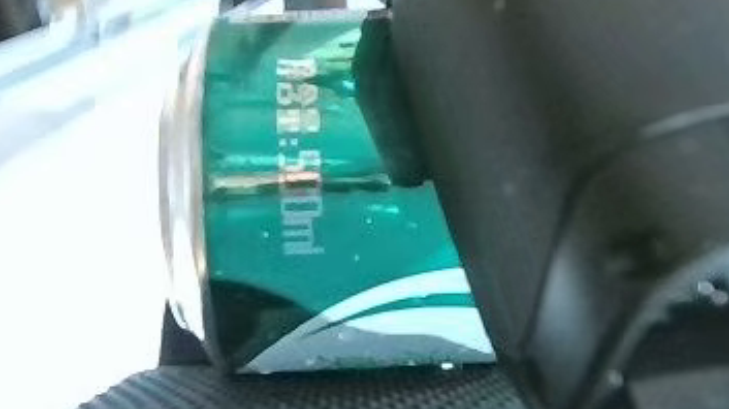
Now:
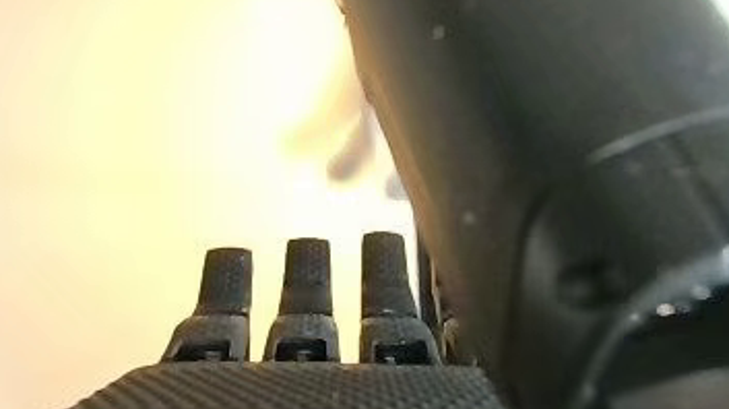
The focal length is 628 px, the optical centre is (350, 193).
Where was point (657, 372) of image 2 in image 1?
on the gripper
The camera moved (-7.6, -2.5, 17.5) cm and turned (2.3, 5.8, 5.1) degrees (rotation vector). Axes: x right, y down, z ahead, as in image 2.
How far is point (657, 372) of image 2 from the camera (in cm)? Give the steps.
In image 1: it moves with the camera, so can't triangulate
Depth by eye ≈ 5.3 cm
